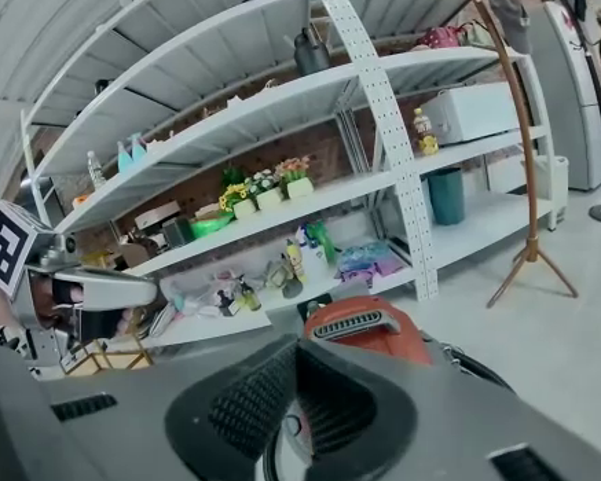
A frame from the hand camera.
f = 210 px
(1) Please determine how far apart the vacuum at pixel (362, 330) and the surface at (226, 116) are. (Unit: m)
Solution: 0.779m
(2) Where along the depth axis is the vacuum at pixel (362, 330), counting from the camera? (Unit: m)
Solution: 0.284m
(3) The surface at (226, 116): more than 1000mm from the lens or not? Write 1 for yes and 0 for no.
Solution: 0
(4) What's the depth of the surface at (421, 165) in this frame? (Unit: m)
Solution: 0.702m
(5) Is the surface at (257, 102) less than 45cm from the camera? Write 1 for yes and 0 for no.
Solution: 0
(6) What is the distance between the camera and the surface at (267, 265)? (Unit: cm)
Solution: 148.5cm
